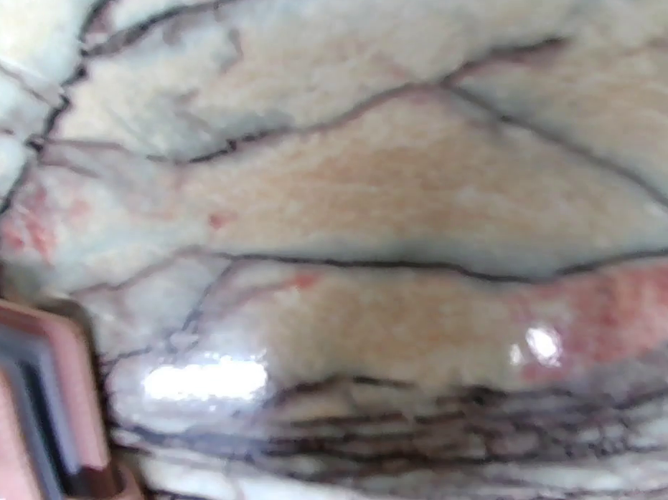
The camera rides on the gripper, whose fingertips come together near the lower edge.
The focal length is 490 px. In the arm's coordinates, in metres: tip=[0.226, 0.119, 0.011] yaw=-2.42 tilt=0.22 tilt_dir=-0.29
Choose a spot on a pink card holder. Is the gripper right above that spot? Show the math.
Pink card holder: at (0, 494)
Spot straight below the gripper: (351, 457)
Gap right in the picture ≈ -0.089 m
Gap up in the picture ≈ -0.013 m
Picture right, in the arm's axes = (cos(yaw), sin(yaw)) = (cos(-2.42), sin(-2.42)) = (-0.751, -0.661)
Picture up, in the arm's axes = (-sin(yaw), cos(yaw)) = (0.661, -0.751)
Move = gap right × picture right + gap up × picture up = -0.089 × (-0.751, -0.661) + (-0.013) × (0.661, -0.751) = (0.058, 0.069) m
Target = tip + move = (0.226, 0.119) + (0.058, 0.069) = (0.284, 0.188) m
Distance to move = √(0.058² + 0.069²) = 0.090 m
Lined up (within 0.02 m)? 0.090 ≥ 0.02, so no
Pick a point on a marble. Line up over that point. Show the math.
Marble: at (430, 198)
Spot straight below the gripper: (351, 457)
Gap right in the picture ≈ 0.014 m
Gap up in the picture ≈ 0.057 m
Picture right, in the arm's axes = (cos(yaw), sin(yaw)) = (cos(-2.42), sin(-2.42)) = (-0.751, -0.661)
Picture up, in the arm's axes = (-sin(yaw), cos(yaw)) = (0.661, -0.751)
Move = gap right × picture right + gap up × picture up = 0.014 × (-0.751, -0.661) + 0.057 × (0.661, -0.751) = (0.027, -0.052) m
Target = tip + move = (0.226, 0.119) + (0.027, -0.052) = (0.253, 0.067) m
Distance to move = √(0.027² + (-0.052)²) = 0.059 m
Lined up already (within 0.02 m)? 0.059 ≥ 0.02, so no
